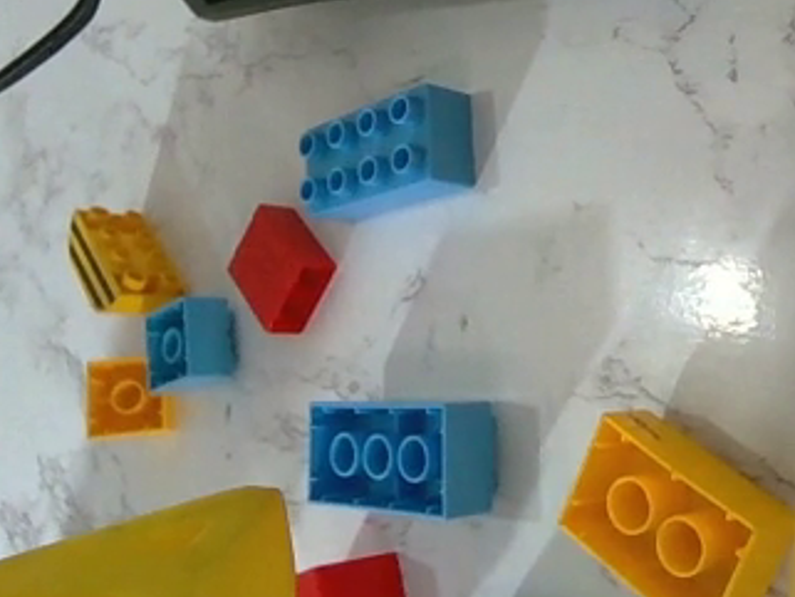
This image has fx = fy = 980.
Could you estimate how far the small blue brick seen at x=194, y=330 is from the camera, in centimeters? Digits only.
37.5
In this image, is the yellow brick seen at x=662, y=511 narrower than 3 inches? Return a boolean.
True
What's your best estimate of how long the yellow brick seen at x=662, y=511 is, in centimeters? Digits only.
5.0
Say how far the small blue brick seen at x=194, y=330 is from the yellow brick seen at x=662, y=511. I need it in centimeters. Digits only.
22.0
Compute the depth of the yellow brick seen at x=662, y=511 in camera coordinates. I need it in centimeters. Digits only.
22.7
